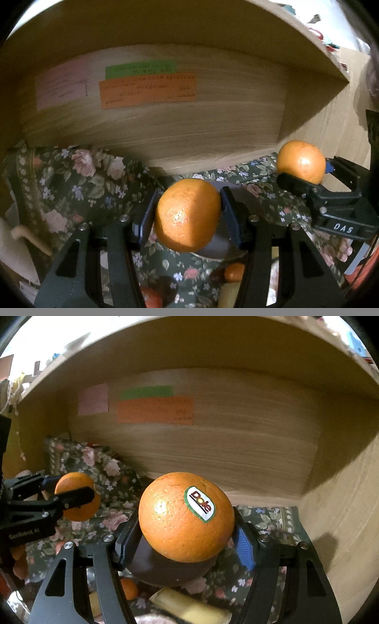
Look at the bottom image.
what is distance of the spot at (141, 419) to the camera ~33.1 cm
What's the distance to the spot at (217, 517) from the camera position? ~7.9 cm
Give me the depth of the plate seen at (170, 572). ~20.2 cm
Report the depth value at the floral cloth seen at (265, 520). ~30.2 cm
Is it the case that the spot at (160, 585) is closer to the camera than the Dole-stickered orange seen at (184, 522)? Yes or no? No
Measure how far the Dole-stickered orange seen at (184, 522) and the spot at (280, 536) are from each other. ~31.6 cm
